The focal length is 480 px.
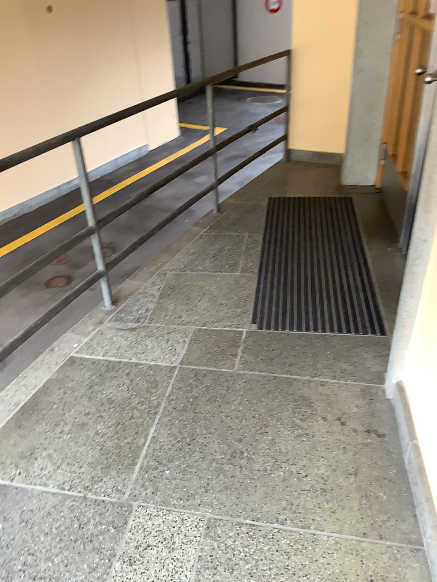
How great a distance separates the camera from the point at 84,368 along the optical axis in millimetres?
2219

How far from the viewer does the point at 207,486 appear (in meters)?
1.65

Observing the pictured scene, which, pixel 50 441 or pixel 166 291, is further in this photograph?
pixel 166 291

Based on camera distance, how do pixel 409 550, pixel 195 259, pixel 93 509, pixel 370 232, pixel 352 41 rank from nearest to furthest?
pixel 409 550 → pixel 93 509 → pixel 195 259 → pixel 370 232 → pixel 352 41

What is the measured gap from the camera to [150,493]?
1.63m

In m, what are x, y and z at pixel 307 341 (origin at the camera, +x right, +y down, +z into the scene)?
(0.43, 0.27, 2.29)

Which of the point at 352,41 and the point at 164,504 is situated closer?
the point at 164,504

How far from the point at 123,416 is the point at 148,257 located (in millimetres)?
1309

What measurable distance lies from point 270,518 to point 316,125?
3.65 meters

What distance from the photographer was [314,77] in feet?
13.7

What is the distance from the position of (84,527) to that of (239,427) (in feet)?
2.12

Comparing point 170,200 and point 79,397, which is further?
point 170,200

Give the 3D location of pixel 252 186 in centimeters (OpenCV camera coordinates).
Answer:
(29, -82, 401)

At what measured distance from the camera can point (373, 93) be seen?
3.56 m

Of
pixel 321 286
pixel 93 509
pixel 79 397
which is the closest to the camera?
pixel 93 509

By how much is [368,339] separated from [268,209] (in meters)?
1.59

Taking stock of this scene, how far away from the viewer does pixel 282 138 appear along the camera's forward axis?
4531 mm

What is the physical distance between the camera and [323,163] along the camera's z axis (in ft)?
14.5

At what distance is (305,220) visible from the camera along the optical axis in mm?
3432

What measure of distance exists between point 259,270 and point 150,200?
0.78 meters

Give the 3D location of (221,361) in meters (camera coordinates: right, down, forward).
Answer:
(0.01, 0.35, 2.20)

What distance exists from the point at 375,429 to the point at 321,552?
0.53 meters

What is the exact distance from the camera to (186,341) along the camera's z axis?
7.70 ft
